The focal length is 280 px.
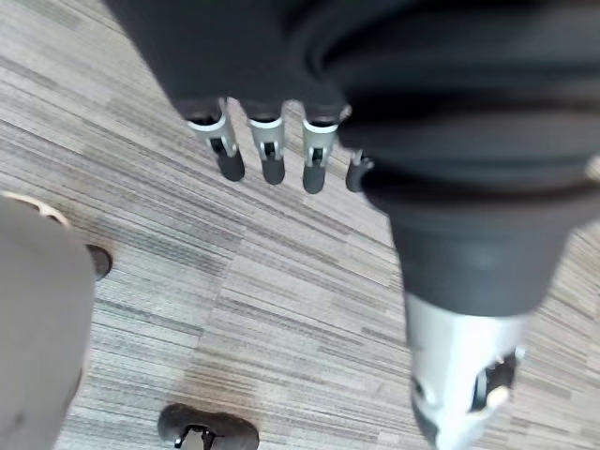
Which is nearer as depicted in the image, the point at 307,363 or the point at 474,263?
the point at 474,263

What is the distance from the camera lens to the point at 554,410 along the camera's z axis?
34.93 inches

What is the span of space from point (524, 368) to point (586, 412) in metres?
0.398

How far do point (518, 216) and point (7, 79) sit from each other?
673mm

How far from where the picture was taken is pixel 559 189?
2.52 inches

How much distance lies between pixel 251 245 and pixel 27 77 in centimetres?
44.4

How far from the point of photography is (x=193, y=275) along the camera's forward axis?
20.61 inches

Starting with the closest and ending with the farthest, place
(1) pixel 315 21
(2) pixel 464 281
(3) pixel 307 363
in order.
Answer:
(1) pixel 315 21 < (2) pixel 464 281 < (3) pixel 307 363

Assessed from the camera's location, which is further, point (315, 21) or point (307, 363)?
point (307, 363)

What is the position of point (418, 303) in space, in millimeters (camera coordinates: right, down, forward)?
(40, 25, 102)

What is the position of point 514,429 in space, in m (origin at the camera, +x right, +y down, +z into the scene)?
(0.602, 0.566, 0.814)

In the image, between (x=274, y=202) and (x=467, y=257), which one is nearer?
(x=467, y=257)

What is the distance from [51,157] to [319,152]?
50.8 cm

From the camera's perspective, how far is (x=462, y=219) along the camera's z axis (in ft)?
0.232

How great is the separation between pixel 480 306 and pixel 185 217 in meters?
0.515

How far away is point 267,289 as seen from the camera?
57.3cm

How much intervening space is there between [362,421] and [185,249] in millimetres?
544

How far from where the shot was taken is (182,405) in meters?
0.512

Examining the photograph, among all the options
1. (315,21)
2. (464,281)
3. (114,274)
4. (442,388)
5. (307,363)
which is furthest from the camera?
(307,363)

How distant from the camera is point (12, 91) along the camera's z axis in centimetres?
43.1

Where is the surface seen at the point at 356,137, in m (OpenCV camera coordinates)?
(0.014, -0.027, 0.078)

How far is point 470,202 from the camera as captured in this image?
0.221 feet

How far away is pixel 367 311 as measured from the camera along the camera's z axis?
25.82 inches
